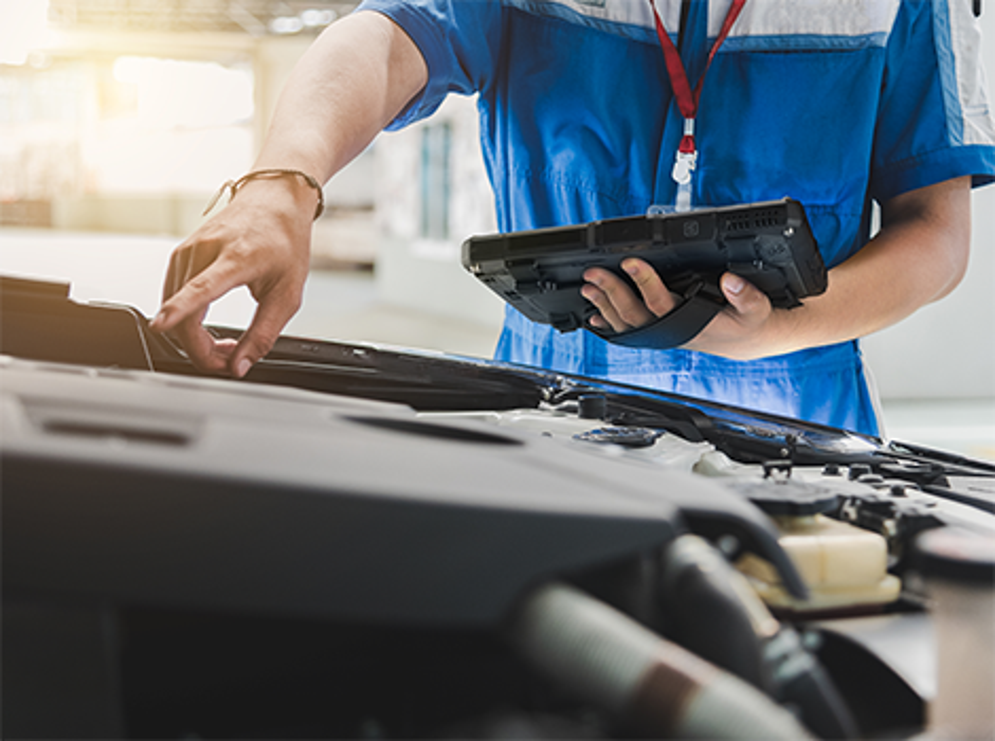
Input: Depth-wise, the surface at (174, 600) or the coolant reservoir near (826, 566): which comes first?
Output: Should be the surface at (174, 600).
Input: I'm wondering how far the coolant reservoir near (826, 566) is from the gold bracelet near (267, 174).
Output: I'd say 51.5 centimetres.
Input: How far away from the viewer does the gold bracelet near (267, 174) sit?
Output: Depth: 96.6 centimetres.
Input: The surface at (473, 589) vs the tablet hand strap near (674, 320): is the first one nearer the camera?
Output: yep
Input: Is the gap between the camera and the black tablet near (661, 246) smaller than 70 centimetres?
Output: nope
